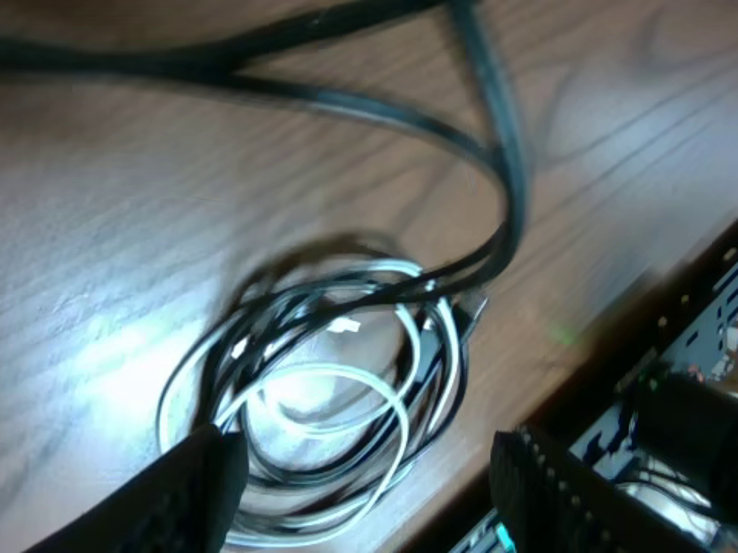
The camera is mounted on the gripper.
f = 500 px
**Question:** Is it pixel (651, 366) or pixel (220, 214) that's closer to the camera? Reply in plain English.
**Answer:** pixel (220, 214)

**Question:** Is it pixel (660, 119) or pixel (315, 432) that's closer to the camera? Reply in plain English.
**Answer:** pixel (315, 432)

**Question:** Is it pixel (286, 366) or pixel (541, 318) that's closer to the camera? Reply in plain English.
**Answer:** pixel (286, 366)

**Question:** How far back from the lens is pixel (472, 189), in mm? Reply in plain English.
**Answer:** Around 249 mm.

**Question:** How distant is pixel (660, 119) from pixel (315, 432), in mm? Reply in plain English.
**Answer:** Just about 281 mm.

